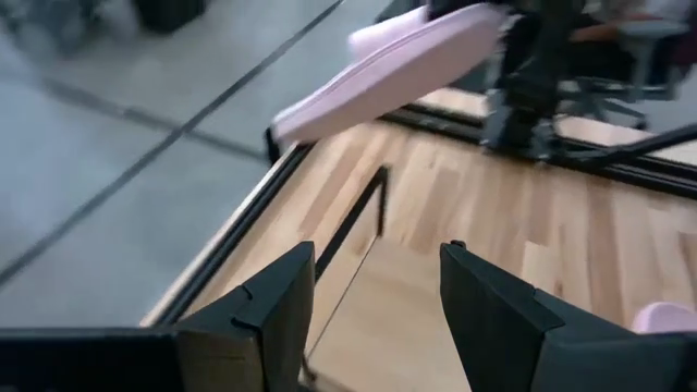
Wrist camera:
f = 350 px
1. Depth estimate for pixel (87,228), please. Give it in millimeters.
Depth: 1700mm.
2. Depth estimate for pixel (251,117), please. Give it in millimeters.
Depth: 2300mm.
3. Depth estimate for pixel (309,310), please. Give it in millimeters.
Depth: 97mm.
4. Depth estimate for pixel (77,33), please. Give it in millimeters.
Depth: 3092mm.
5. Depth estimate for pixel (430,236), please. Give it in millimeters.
Depth: 558mm.
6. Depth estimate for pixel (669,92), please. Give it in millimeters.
Depth: 1619mm.
